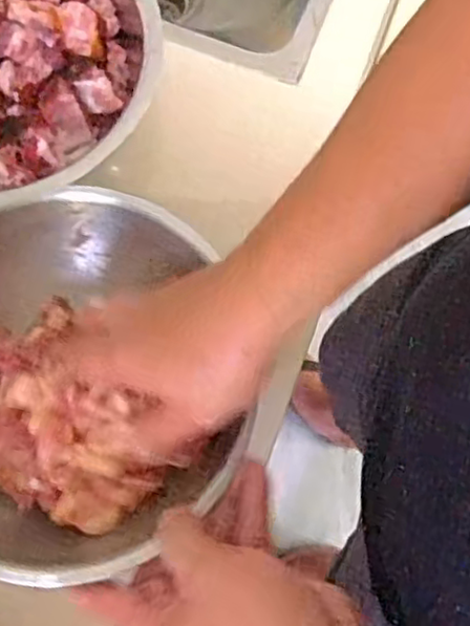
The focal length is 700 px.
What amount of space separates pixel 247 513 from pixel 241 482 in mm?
16

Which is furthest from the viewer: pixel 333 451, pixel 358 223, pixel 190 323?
pixel 333 451

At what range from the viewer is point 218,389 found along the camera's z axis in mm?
359

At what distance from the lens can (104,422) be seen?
427mm

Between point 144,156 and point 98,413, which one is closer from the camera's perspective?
point 98,413

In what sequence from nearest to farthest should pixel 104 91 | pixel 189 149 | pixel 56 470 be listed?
pixel 56 470 < pixel 104 91 < pixel 189 149

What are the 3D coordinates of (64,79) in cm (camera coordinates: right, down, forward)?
(-12.2, -16.7, 47.8)

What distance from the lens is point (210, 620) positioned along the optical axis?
329mm

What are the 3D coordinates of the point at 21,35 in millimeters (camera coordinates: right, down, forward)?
(-152, -197, 469)

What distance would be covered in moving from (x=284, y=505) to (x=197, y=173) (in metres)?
0.83

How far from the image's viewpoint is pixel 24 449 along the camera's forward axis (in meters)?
0.43

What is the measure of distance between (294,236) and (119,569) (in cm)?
20.4

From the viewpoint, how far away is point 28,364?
1.476 feet

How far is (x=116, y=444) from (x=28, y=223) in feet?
0.52

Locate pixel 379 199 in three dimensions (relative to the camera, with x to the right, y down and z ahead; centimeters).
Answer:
(6.6, -5.2, 32.3)

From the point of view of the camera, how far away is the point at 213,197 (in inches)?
20.99

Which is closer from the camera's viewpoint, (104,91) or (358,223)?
(358,223)

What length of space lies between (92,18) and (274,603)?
40.1 centimetres

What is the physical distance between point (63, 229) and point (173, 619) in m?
0.25

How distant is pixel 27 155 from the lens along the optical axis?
0.48 metres

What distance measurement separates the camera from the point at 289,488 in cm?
124.6

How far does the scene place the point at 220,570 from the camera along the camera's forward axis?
0.34 m
